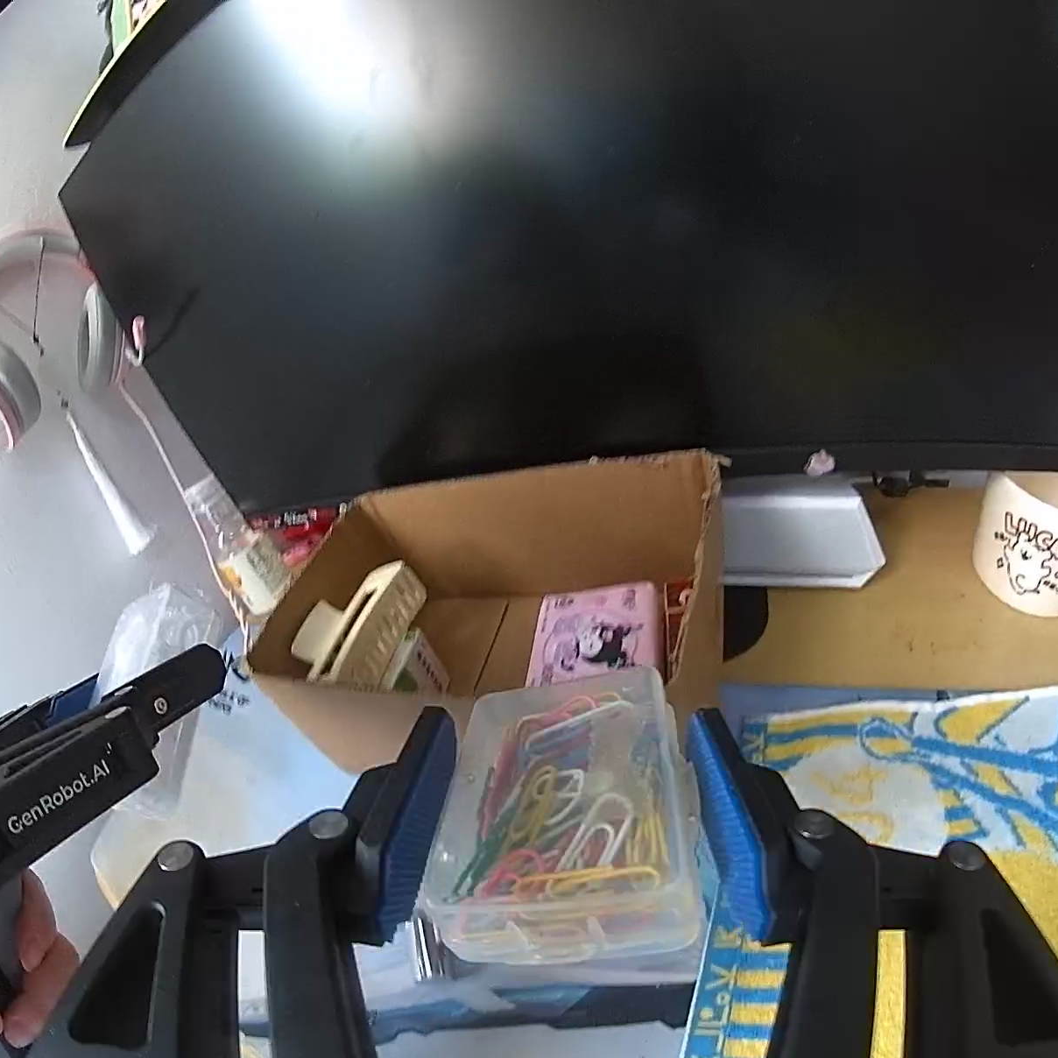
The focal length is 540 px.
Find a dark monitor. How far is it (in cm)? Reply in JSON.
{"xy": [404, 239], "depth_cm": 21.5}
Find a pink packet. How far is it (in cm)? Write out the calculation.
Location: (598, 630)
Edges: (533, 642), (660, 624)
Size in the image = √((660 − 533)² + (642 − 624)²) = 128 px
Physical size ≈ 6.7 cm
Depth = focal length × physical size ÷ size in the image = 540 × 6.7 ÷ 128 = 28.3 cm
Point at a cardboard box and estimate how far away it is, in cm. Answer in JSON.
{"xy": [491, 543], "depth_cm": 34.7}
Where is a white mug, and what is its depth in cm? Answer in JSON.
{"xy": [1017, 535], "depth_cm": 23.7}
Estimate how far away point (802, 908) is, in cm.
6.0
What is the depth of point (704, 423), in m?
0.264
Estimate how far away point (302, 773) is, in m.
0.315
